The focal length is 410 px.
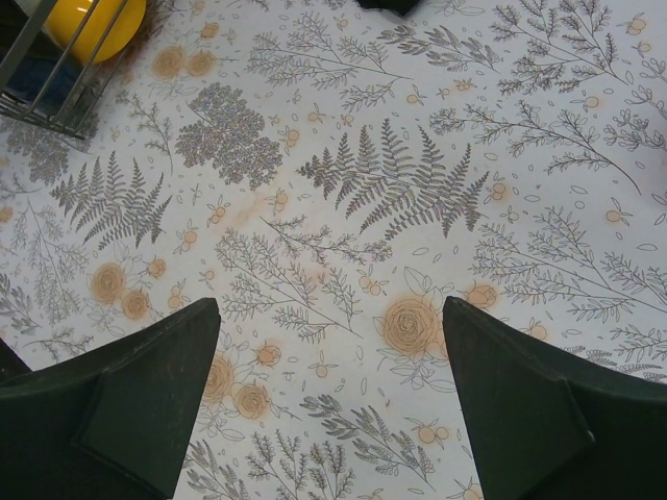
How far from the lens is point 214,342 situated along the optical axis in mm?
144

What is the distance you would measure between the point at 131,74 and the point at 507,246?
419 millimetres

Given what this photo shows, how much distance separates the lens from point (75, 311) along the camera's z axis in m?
0.396

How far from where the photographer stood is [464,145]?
32.3 centimetres

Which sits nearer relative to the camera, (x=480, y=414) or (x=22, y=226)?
(x=480, y=414)

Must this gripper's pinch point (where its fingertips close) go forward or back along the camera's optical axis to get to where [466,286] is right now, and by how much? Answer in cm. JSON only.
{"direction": "forward", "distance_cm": 15.2}

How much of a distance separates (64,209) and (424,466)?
1.391 ft

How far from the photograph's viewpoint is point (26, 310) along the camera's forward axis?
0.414m

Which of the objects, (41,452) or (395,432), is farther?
(395,432)

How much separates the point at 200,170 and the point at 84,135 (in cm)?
16.1

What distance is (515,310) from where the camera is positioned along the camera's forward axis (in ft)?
0.948

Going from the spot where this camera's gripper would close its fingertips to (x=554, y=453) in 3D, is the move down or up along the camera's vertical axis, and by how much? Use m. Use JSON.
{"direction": "down", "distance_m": 0.017}

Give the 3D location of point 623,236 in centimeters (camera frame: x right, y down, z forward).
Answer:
(20.0, -1.2, 27.9)

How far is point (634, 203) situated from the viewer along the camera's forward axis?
28.1 cm

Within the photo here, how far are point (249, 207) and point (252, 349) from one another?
0.123 m

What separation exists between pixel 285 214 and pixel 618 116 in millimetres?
265

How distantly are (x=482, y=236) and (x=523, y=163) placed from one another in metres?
0.065

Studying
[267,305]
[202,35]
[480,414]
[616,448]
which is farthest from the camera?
[202,35]

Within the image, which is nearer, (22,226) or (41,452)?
(41,452)

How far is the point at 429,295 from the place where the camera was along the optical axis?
30.7 centimetres

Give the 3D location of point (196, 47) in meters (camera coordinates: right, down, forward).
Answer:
(-0.143, -0.216, 0.422)

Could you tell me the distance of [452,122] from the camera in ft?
1.081

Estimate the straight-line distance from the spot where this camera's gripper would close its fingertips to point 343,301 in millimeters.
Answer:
177

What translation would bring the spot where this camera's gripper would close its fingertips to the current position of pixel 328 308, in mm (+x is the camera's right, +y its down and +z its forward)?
(-3, 24, 178)

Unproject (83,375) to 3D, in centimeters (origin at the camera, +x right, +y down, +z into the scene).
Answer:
(-4.8, 2.3, 7.7)

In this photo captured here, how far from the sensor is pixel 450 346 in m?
0.141

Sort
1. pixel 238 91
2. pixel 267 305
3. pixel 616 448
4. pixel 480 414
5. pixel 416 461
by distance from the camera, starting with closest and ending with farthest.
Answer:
pixel 616 448 → pixel 480 414 → pixel 416 461 → pixel 267 305 → pixel 238 91
